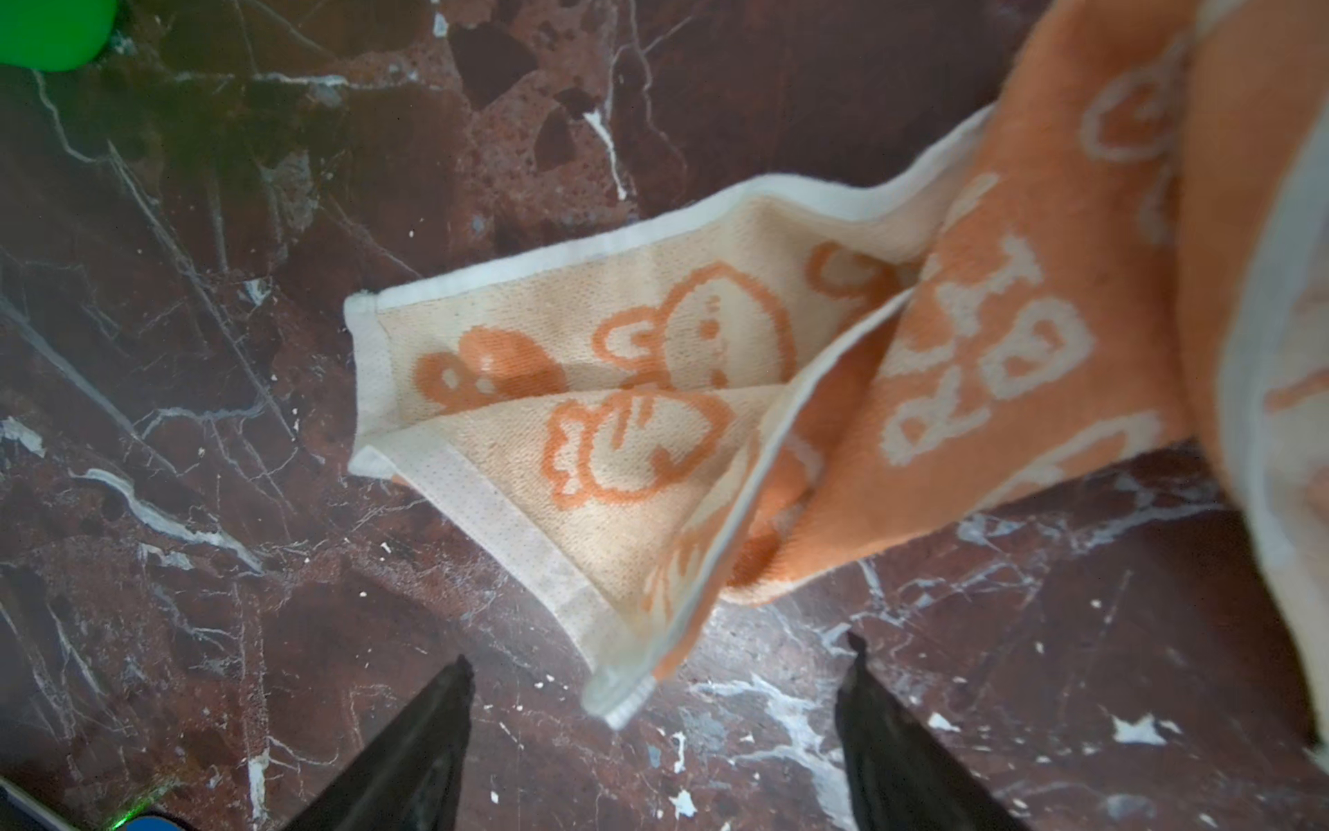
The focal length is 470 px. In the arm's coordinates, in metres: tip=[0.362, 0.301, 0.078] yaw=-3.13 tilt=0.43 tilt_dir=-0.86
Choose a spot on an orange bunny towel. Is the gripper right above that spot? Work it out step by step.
Orange bunny towel: pixel (648, 402)
Going straight down, the gripper lands at: (698, 548)
Gap right in the image ≈ -0.013 m
Gap up in the image ≈ 0.048 m
Image right, in the arm's axes = (cos(yaw), sin(yaw)) = (cos(-3.13), sin(-3.13)) = (-1.000, -0.012)
Image up, in the arm's axes = (-sin(yaw), cos(yaw)) = (0.012, -1.000)
Move = gap right · image right + gap up · image up = -0.013 · (-1.000, -0.012) + 0.048 · (0.012, -1.000) = (0.014, -0.048) m
Goal = tip + move = (0.362, 0.301) + (0.014, -0.048) = (0.376, 0.253) m
Distance to move = √(0.014² + (-0.048)²) = 0.050 m
Lined up (within 0.02 m)? 0.050 ≥ 0.02, so no
